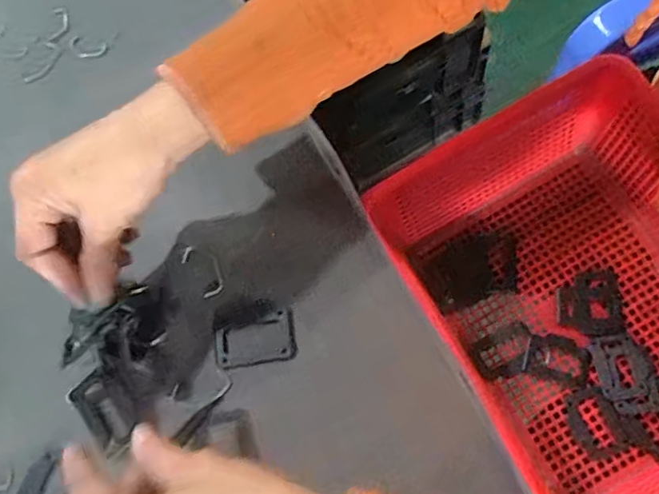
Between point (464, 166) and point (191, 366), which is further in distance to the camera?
point (464, 166)

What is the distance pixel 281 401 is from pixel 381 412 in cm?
6.4

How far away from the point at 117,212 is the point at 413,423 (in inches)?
8.40

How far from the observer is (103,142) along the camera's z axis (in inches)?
11.84

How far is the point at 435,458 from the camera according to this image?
0.336 metres

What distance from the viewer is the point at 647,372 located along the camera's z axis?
0.435 metres

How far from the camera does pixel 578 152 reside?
495 mm

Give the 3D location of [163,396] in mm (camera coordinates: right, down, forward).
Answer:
(-106, 95, 363)

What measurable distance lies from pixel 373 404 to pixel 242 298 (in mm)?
110

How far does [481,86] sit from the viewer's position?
870 millimetres

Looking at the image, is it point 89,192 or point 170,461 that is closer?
point 170,461

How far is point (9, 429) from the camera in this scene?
15.43 inches

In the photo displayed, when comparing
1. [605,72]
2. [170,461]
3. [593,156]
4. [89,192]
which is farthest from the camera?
[593,156]

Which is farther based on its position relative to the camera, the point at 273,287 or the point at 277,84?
the point at 273,287

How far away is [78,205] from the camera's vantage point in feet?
0.992

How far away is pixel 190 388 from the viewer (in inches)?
14.28

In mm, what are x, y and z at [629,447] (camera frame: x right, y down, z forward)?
(233, 155, 421)

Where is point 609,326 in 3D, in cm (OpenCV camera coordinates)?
(23.3, 6.6, 45.3)

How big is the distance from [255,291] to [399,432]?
0.427ft

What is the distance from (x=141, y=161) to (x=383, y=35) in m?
0.158

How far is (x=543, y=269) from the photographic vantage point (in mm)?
477

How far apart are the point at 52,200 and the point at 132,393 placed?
137mm

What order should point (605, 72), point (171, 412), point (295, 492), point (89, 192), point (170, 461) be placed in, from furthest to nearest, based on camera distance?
point (605, 72) → point (171, 412) → point (89, 192) → point (170, 461) → point (295, 492)
